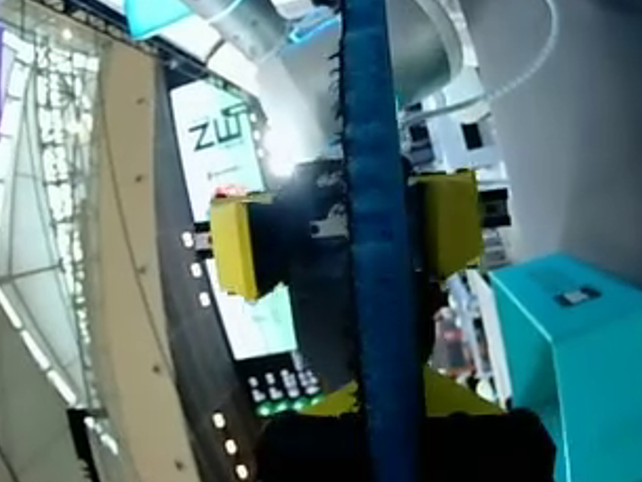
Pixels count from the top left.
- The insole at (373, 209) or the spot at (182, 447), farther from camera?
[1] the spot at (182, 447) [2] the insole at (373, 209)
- 1
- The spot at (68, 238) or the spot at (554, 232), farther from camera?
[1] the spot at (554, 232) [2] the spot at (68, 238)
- 2
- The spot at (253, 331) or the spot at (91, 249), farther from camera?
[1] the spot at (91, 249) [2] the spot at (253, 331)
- 2
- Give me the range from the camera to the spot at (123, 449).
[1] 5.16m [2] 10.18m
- 1
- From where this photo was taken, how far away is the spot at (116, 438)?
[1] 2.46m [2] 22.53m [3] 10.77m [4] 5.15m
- 4
